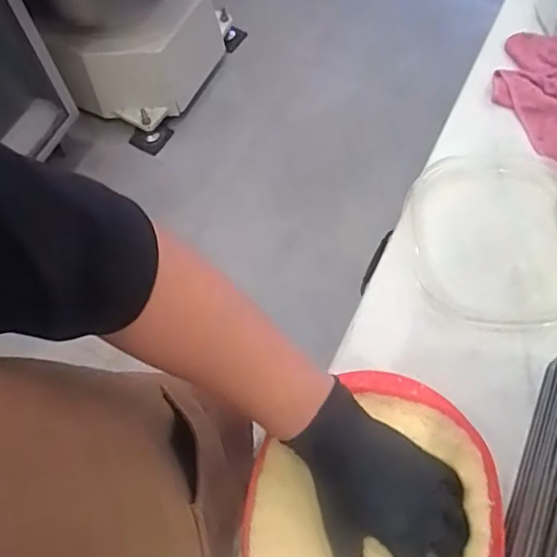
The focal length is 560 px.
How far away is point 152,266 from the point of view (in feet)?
1.14

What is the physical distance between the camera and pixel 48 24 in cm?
162.7

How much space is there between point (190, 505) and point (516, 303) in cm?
41.0

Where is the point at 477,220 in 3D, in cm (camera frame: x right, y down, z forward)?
(23.7, -6.9, 65.9)

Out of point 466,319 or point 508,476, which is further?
point 466,319

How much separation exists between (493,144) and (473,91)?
9.2 cm

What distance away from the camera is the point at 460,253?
644 millimetres

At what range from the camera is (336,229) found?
5.176 feet

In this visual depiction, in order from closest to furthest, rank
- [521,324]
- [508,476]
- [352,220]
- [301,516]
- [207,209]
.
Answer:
[301,516] < [508,476] < [521,324] < [352,220] < [207,209]

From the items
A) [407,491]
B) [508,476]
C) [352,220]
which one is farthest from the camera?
[352,220]

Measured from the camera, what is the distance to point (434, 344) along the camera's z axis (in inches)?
24.23

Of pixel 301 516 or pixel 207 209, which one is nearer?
pixel 301 516

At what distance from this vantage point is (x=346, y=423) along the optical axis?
1.474ft

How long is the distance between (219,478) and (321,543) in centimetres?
13.8

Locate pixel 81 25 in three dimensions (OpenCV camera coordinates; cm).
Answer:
(-56.9, -73.4, 163.5)

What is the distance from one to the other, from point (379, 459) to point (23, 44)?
155.0 cm

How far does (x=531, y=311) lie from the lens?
62.4 centimetres

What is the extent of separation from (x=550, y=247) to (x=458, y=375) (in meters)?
0.19

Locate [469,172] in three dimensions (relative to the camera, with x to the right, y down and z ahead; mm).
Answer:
(240, -134, 691)

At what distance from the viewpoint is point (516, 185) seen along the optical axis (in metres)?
0.68

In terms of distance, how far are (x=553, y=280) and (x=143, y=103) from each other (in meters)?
1.60

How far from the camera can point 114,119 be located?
1952 mm

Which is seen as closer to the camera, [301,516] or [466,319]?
[301,516]
